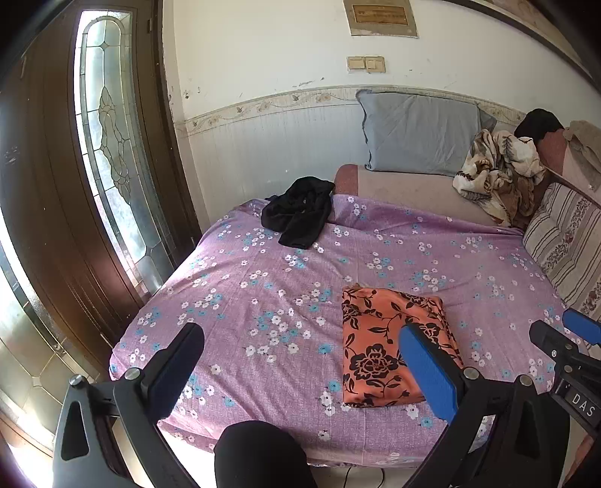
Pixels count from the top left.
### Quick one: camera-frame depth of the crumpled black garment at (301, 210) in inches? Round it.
35 in

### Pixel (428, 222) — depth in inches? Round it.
29 in

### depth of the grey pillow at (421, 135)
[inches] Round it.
30 in

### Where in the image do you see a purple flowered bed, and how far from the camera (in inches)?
(263, 285), 25 in

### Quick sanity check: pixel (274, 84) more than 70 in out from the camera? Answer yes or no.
No

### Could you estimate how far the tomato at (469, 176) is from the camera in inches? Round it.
Not in this picture

